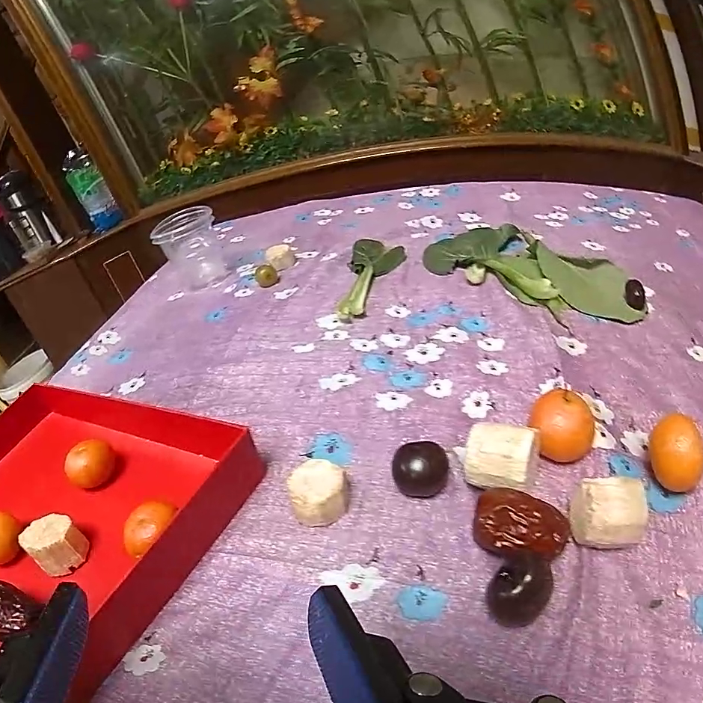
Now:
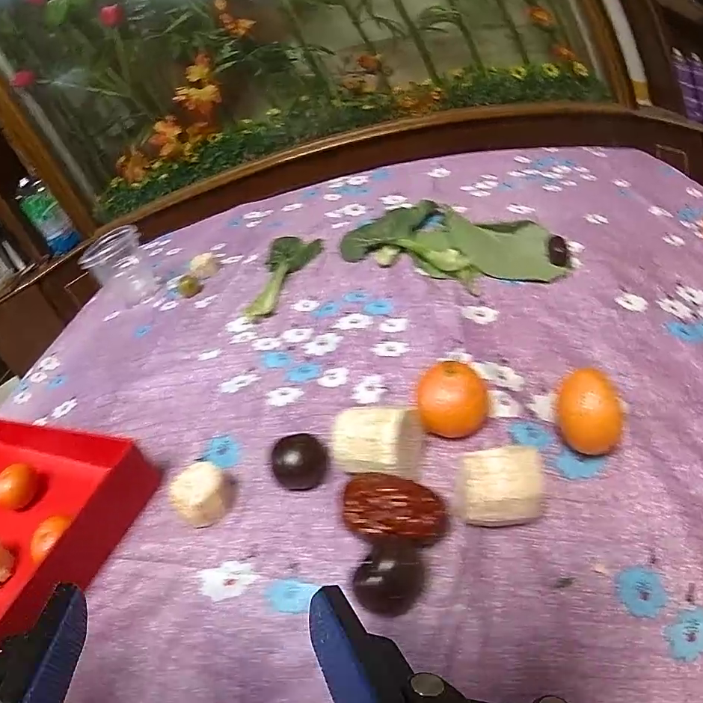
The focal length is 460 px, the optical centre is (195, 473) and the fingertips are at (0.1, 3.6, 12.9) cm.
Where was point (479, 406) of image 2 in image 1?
[589, 436]
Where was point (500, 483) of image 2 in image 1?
[616, 510]
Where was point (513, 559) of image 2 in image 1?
[615, 579]
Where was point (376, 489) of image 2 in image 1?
[514, 505]
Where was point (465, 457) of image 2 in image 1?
[584, 482]
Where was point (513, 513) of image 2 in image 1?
[621, 538]
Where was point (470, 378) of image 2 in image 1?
[583, 408]
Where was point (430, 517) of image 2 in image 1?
[559, 536]
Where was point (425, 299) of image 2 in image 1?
[519, 323]
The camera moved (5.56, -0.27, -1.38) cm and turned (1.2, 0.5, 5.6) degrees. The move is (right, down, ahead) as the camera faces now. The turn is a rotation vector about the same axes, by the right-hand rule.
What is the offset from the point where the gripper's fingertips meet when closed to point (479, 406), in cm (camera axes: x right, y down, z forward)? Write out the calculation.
In image 1: (589, 436)
Lens distortion: too large to triangulate
Depth by eye ≈ 17.1 cm
Right of the camera ≈ 12.4 cm
Down from the camera ≈ -2.9 cm
From the fingertips = (right, down, depth) - fingertips = (12.4, -2.9, 17.1) - (0.1, 3.6, 12.9) = (12.3, -6.5, 4.2) cm
Would the fingertips close on that exact spot? no
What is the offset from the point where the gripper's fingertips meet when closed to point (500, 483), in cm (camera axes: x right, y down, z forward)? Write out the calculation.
In image 1: (616, 510)
Lens distortion: too large to triangulate
Depth by eye ≈ 13.8 cm
Right of the camera ≈ 10.9 cm
Down from the camera ≈ 0.4 cm
From the fingertips = (right, down, depth) - fingertips = (10.9, 0.4, 13.8) - (0.1, 3.6, 12.9) = (10.8, -3.2, 0.9) cm
Would the fingertips close on that exact spot? no
